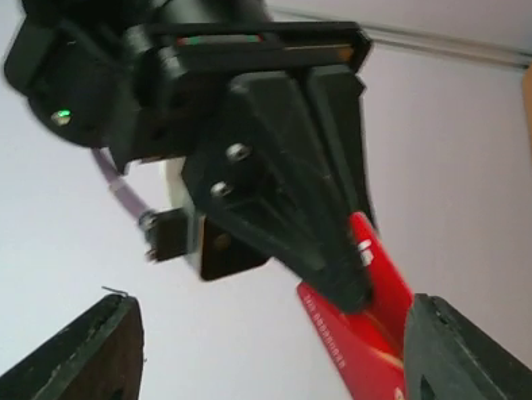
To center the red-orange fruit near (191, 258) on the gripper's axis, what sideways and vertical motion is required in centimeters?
This photo doesn't show any red-orange fruit.
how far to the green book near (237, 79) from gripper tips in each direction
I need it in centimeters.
I can't see the green book here.
